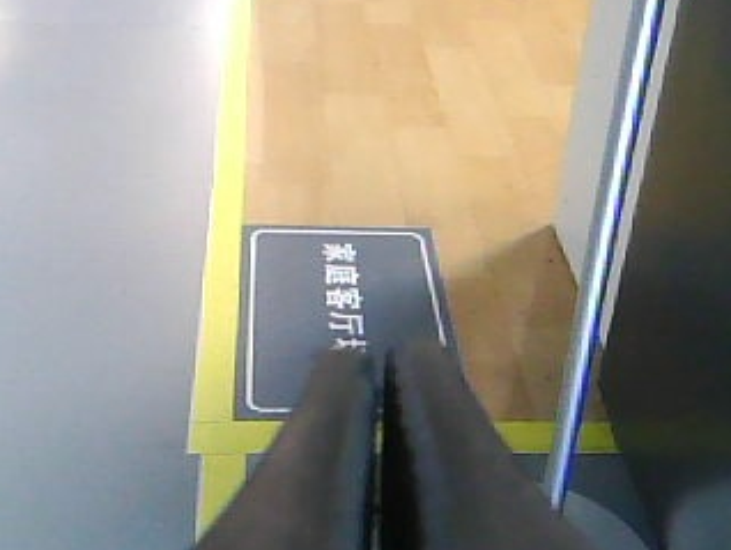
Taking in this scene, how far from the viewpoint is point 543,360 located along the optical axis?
161.4 cm

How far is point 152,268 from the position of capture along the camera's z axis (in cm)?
173.6

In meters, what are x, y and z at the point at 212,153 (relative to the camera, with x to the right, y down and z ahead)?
(-0.275, -0.219, 2.037)

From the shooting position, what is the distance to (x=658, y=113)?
4.139 feet

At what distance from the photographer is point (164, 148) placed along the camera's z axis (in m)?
2.035

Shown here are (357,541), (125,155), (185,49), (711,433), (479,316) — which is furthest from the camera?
(185,49)

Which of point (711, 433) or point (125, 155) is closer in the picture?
point (711, 433)

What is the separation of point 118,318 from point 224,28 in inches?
41.72

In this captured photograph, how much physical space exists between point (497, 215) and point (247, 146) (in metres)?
0.480

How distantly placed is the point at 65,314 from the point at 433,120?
86.3 cm

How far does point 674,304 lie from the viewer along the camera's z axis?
4.092 feet

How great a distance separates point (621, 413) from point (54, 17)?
1.640m

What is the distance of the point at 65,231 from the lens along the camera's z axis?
180.7cm

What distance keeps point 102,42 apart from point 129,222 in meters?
0.724

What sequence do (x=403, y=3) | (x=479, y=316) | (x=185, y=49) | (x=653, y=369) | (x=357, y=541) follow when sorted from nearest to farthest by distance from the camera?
1. (x=357, y=541)
2. (x=653, y=369)
3. (x=479, y=316)
4. (x=185, y=49)
5. (x=403, y=3)

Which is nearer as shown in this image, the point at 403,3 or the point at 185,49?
the point at 185,49

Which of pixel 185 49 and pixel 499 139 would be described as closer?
pixel 499 139

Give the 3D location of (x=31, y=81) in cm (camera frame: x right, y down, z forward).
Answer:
(-66.0, -38.1, 222.5)

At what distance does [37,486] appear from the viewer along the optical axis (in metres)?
1.374

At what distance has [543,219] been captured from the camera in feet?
6.284

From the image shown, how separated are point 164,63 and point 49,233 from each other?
0.655 meters

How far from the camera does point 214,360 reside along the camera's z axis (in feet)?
5.155

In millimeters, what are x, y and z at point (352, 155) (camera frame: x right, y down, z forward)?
(-23, -217, 2060)
